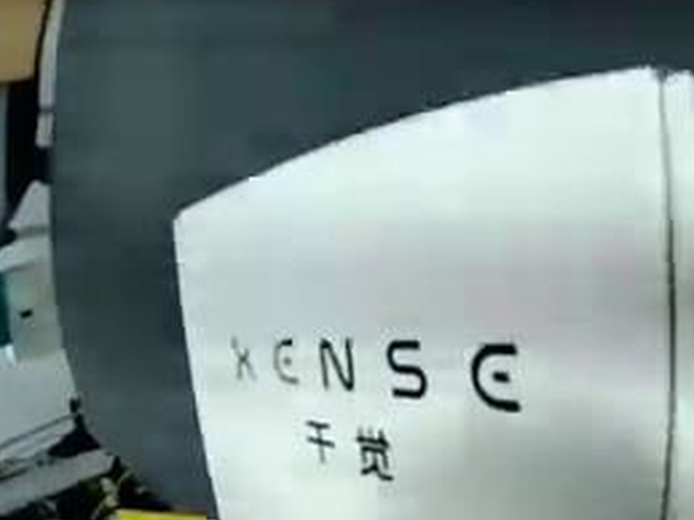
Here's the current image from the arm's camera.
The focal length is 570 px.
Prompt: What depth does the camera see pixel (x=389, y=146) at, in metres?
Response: 0.138

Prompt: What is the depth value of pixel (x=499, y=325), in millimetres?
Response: 116

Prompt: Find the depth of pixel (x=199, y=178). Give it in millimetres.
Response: 309

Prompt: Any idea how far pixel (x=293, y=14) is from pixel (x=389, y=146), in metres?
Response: 0.137

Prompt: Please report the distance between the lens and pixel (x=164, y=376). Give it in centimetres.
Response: 37.1

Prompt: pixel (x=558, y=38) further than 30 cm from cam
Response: no

